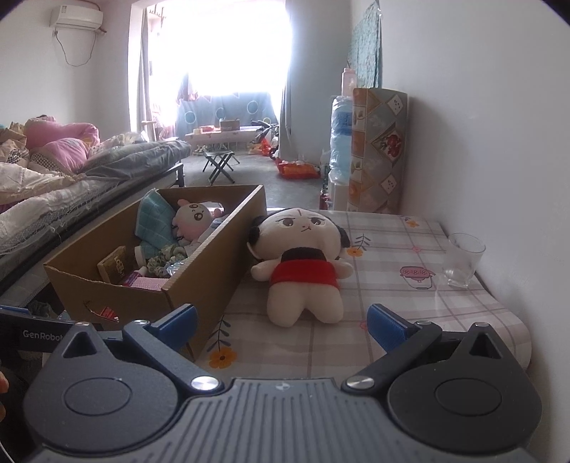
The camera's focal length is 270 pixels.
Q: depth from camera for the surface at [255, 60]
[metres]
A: 3.06
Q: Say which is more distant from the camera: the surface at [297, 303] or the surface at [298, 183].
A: surface at [298, 183]
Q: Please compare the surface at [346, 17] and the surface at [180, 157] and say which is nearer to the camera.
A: surface at [180, 157]
